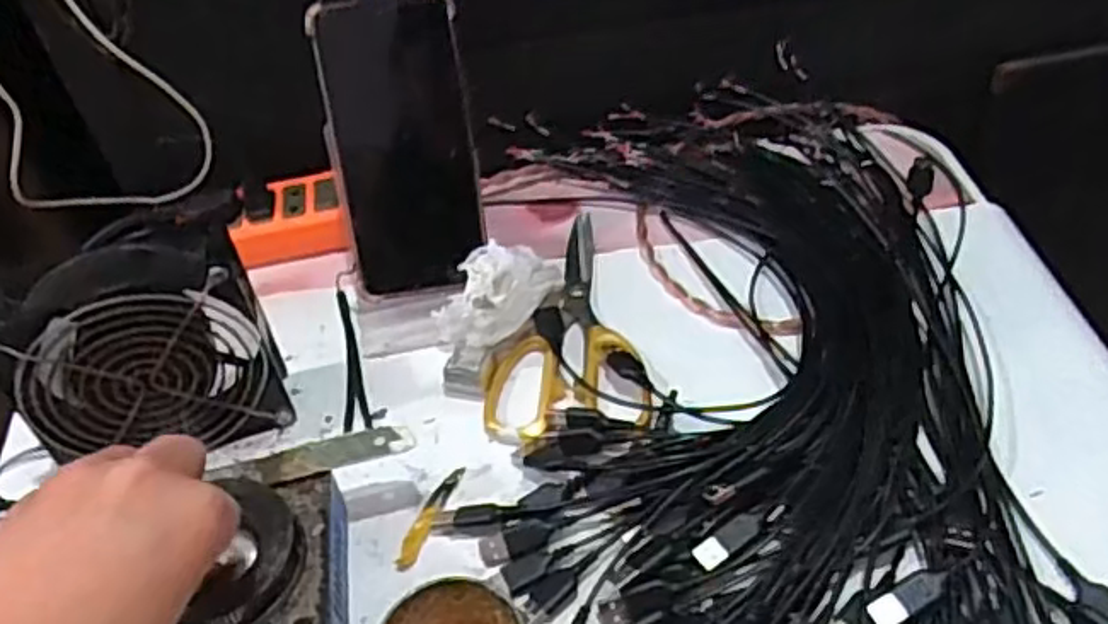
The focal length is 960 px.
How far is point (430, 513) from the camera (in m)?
0.47
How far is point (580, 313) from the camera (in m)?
0.55
